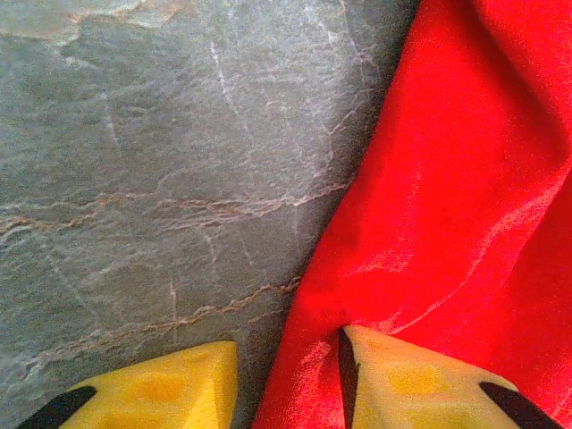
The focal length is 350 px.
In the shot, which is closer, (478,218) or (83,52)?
(83,52)

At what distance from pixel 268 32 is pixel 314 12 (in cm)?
1.2

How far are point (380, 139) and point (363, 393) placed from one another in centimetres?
5.4

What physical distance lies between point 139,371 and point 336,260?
0.049m

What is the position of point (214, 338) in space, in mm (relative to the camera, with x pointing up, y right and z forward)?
(-31, -17, 88)

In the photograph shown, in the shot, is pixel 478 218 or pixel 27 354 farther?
pixel 478 218

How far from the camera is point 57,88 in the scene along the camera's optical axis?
0.060m

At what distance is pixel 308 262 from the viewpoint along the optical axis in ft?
0.306

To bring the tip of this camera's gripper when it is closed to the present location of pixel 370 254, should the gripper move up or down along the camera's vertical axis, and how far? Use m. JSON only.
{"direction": "up", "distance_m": 0.025}

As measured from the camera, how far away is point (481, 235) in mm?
98

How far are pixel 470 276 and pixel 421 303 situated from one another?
20 millimetres

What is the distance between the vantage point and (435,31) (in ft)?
0.250

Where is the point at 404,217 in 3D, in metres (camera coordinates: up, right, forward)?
(-0.001, 0.031, 0.089)

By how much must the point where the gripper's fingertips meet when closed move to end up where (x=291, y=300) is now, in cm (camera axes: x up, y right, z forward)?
(1.2, 0.2, 0.1)

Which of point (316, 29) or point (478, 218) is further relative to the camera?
point (478, 218)

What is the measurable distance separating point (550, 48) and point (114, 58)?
3.60 inches

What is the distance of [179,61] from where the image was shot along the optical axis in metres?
0.067

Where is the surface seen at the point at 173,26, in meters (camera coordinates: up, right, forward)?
(0.035, -0.020, 0.065)

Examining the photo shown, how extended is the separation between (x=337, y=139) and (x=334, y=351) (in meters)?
0.054

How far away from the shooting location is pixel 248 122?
0.076m

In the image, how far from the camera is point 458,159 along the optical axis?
87 mm

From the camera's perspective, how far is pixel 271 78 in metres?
0.075

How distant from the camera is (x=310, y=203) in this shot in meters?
0.088

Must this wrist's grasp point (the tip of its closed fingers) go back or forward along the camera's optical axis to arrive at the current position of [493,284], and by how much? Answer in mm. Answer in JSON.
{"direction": "forward", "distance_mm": 23}

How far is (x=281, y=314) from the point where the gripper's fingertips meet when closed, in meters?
0.008
